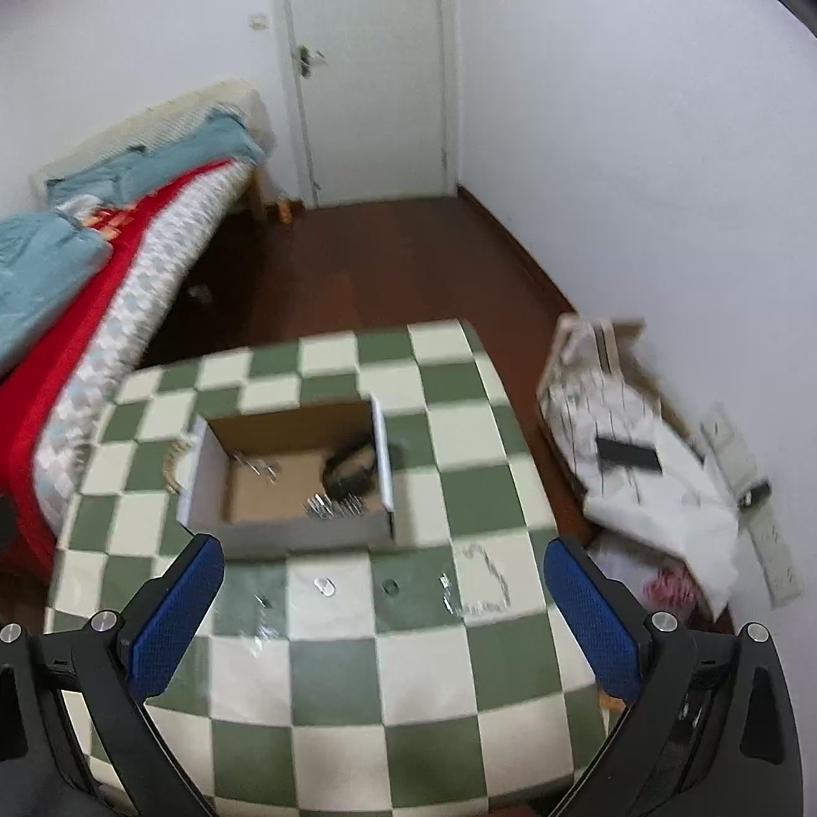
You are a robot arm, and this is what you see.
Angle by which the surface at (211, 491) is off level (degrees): 89 degrees
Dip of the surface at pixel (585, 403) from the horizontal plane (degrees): 10 degrees
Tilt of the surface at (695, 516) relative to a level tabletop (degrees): 18 degrees
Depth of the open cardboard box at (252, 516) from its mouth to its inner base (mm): 70 millimetres
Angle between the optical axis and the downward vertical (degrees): 41 degrees
